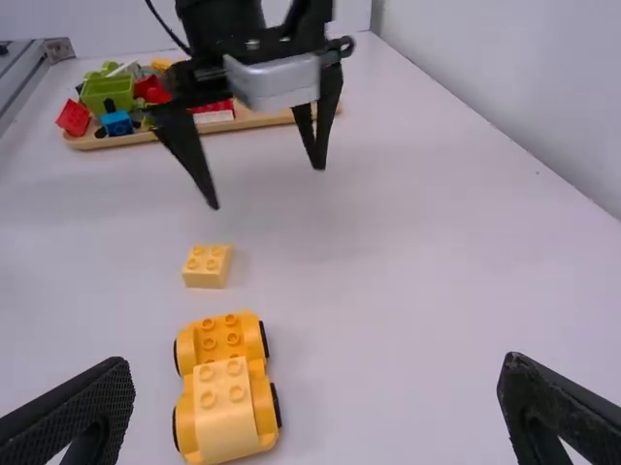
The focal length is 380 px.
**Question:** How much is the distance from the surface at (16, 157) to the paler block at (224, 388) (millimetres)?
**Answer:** 459

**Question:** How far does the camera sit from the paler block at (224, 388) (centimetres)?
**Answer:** 21.5

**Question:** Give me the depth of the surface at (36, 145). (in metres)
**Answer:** 0.500

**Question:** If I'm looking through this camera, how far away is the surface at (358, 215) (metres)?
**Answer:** 0.388

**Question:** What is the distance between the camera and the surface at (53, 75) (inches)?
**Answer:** 27.1

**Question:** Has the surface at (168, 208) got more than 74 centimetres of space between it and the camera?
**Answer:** No.

